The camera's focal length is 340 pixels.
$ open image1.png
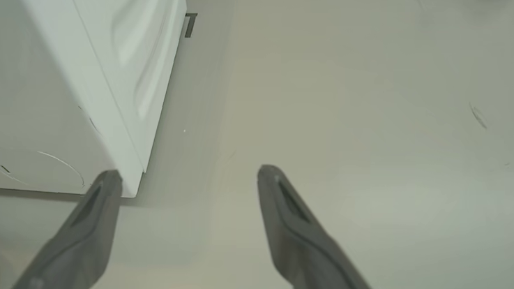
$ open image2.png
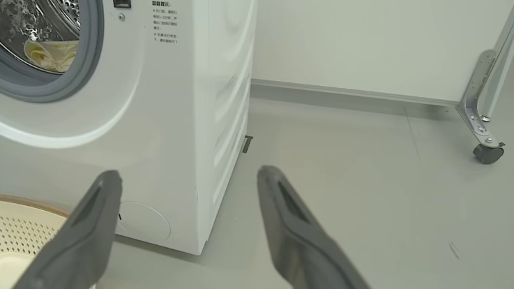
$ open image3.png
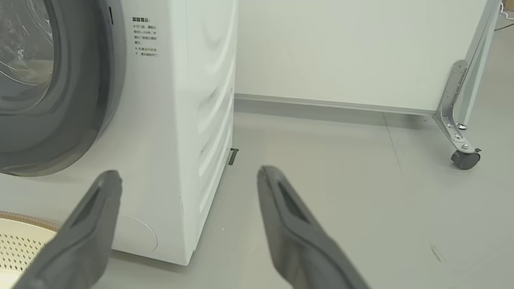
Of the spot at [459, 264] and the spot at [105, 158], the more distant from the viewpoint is the spot at [459, 264].
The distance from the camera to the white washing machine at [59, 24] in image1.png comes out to 23.8 cm.
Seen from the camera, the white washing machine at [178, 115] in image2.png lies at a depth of 44.5 cm.
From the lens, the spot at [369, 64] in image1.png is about 62.0 cm away.
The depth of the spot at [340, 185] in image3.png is 92.1 cm.
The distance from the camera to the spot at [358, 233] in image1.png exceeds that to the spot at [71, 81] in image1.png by 18.6 cm.
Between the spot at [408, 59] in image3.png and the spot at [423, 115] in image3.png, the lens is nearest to the spot at [408, 59] in image3.png.
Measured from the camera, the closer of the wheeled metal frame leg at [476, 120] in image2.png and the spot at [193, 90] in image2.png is the spot at [193, 90] in image2.png.
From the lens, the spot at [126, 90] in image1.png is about 37.5 cm away.
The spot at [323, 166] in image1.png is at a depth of 49.9 cm.
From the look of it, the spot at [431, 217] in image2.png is 82.5 cm from the camera.
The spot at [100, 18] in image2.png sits 39.9 cm from the camera.
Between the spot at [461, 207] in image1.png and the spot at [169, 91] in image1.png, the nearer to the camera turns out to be the spot at [461, 207] in image1.png.
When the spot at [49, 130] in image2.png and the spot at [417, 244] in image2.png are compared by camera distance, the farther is the spot at [417, 244] in image2.png.
